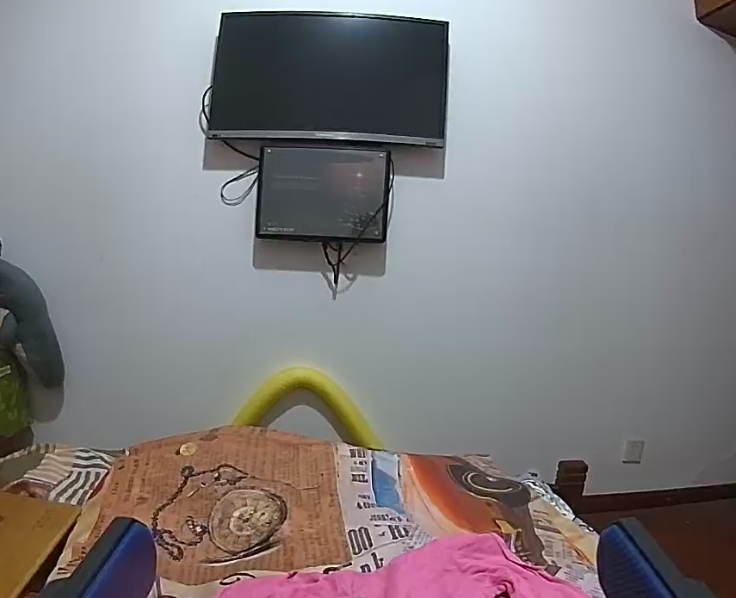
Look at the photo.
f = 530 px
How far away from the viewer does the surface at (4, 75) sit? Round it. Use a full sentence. The camera is separated from the surface at (4, 75) by 1.5 m.
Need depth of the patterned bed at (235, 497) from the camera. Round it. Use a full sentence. Seen from the camera, the patterned bed at (235, 497) lies at a depth of 0.8 m.
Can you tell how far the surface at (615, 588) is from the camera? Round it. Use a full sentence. From the viewpoint of this photo, the surface at (615, 588) is 0.1 m away.
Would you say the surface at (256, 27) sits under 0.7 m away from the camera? No.
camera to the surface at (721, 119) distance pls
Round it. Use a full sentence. Relative to the camera, the surface at (721, 119) sits at a depth of 1.7 m.
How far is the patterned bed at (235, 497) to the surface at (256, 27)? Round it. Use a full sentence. The surface at (256, 27) lies at a distance from the patterned bed at (235, 497) of about 1.4 m.
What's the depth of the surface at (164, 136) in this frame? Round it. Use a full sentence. The distance from the camera to the surface at (164, 136) comes out to 1.6 m.
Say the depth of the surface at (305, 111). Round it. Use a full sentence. In camera coordinates, the surface at (305, 111) has a depth of 1.5 m.
